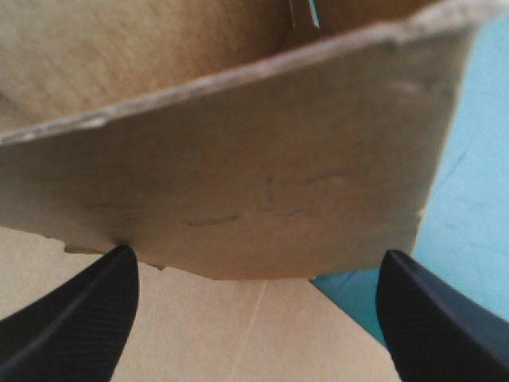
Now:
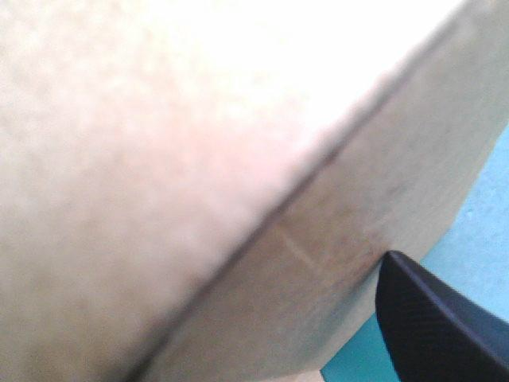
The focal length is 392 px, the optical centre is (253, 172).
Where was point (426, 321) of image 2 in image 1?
on the gripper
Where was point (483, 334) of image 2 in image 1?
on the gripper
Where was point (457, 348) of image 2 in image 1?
on the gripper
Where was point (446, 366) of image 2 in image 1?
on the gripper
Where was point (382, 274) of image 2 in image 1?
on the gripper
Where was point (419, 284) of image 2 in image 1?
on the gripper
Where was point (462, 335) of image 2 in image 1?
on the gripper
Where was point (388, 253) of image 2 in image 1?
on the gripper
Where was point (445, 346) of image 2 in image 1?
on the gripper
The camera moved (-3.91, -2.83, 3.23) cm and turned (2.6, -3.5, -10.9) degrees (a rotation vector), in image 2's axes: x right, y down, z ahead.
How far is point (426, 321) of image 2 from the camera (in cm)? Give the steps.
Match in image 1: it moves with the camera, so can't triangulate
Estimated depth ≈ 9.1 cm
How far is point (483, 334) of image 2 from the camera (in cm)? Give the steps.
Match in image 1: it moves with the camera, so can't triangulate
Estimated depth ≈ 7.6 cm
